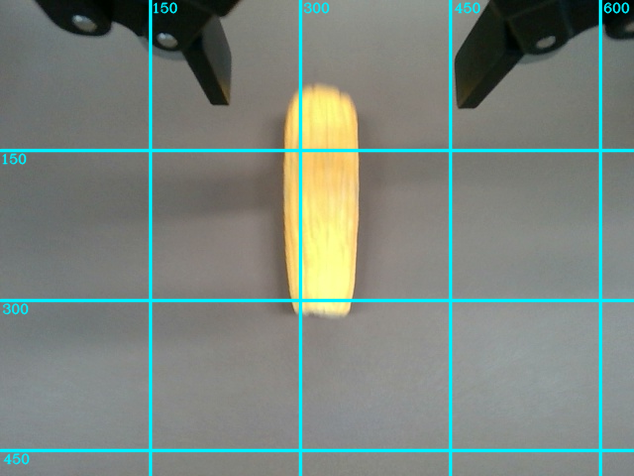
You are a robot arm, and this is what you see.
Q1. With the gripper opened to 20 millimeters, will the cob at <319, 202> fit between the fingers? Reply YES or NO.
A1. NO

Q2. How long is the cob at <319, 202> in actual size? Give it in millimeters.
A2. 157 millimeters

